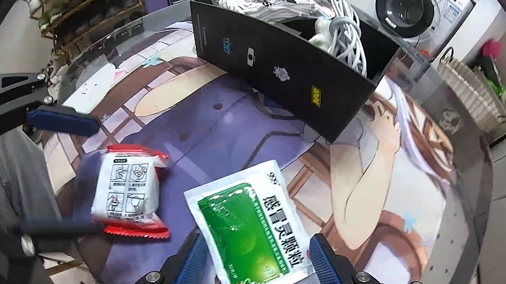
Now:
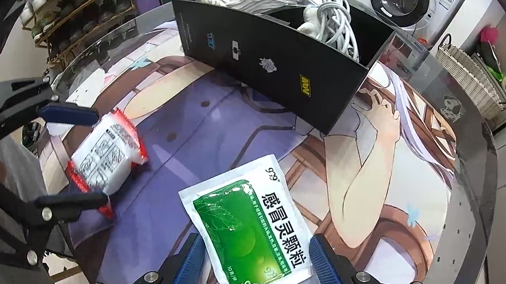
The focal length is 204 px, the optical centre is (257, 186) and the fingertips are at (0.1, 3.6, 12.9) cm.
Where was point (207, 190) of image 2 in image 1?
[211, 191]
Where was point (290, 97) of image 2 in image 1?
[301, 106]
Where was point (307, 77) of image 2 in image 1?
[318, 88]
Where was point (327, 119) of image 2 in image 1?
[334, 128]
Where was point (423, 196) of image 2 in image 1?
[419, 205]
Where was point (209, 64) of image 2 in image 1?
[222, 68]
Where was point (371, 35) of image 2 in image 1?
[379, 51]
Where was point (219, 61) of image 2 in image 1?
[232, 65]
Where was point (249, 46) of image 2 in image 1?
[264, 54]
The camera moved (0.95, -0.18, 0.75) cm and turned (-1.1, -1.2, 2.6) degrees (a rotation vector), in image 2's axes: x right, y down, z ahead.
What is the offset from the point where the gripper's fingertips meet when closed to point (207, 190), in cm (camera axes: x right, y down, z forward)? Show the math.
In image 1: (211, 191)
Lens distortion: small
Without the rotation = (211, 191) rotated by (1.1, 1.2, -2.6) degrees = (216, 189)
Disparity in x = 216 - 207 = 9 px, too small to triangulate
Estimated depth ~ 13.1 cm
Right of the camera = (x - centre x) * depth / focal length = (207 - 257) * 13.1 / 204 = -3.2 cm
Down from the camera = (y - centre y) * depth / focal length = (190 - 186) * 13.1 / 204 = 0.3 cm
From the fingertips = (right, down, depth) - fingertips = (-3.2, 0.3, 13.1) - (0.1, 3.6, 12.9) = (-3.3, -3.3, 0.2) cm
If I closed now, would that point be between the fingertips? no
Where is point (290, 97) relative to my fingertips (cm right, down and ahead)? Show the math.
In image 1: (301, 106)
Lens distortion: small
Without the rotation = (301, 106) rotated by (1.1, 1.2, -2.6) degrees = (302, 99)
Disparity in x = 302 - 290 = 12 px
Pixels from centre = 302 - 257 = 45 px
Depth = (focal length * move right - pixels from centre * move ahead) / disparity = (204 * 0.95 - 45 * 0.75) / 12 = (193.8 - 33.75) / 12 = 160.05 / 12 = 13.3 cm
Right of the camera ~ 2.3 cm
Down from the camera ~ -6.3 cm
From the fingertips = (right, down, depth) - fingertips = (2.3, -6.3, 13.3) - (0.1, 3.6, 12.9) = (2.2, -9.9, 0.4) cm
If I closed now, would that point be between the fingertips? no
